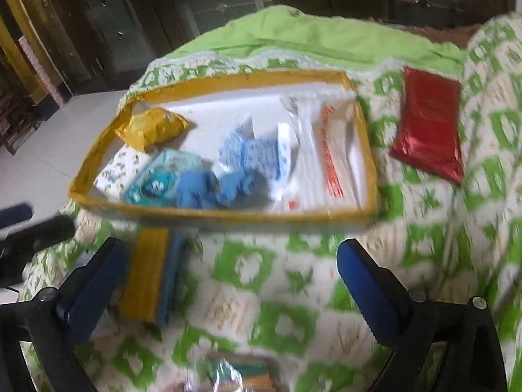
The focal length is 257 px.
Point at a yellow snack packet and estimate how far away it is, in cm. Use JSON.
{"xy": [151, 127], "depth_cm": 28.1}
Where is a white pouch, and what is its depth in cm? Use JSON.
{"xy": [323, 148], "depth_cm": 19.9}
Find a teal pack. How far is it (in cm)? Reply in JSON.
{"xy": [156, 184], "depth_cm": 25.2}
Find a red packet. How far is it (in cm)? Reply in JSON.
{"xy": [429, 123], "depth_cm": 19.4}
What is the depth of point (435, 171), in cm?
17.4
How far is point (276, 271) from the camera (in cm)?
18.1
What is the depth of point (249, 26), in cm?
40.1
